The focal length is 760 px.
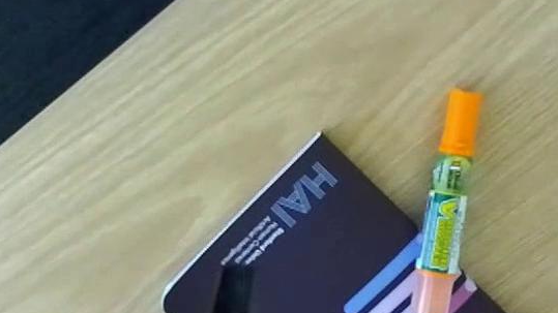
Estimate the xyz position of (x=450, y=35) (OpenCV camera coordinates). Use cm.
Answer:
(9.4, -6.6, 41.3)

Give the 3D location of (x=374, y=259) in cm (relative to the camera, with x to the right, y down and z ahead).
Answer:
(5.5, 5.9, 42.8)

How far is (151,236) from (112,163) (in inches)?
1.82

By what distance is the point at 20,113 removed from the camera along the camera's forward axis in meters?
1.204

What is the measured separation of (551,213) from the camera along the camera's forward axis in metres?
0.434

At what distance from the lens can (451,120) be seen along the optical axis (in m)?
0.407

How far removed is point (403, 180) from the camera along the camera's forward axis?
42.9cm

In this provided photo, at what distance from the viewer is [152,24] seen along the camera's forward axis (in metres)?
0.414

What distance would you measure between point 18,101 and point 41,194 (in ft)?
2.696

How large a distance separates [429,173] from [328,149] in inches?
2.40

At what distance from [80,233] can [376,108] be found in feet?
0.592

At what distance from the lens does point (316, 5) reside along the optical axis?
40.9cm

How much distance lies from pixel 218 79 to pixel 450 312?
189 millimetres

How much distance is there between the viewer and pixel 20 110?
47.35 inches

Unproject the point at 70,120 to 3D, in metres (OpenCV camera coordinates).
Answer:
(-0.112, -0.019, 0.423)

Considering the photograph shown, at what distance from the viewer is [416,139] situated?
1.393 feet

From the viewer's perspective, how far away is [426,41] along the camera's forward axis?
0.413 metres

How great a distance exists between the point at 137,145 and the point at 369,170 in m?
0.129
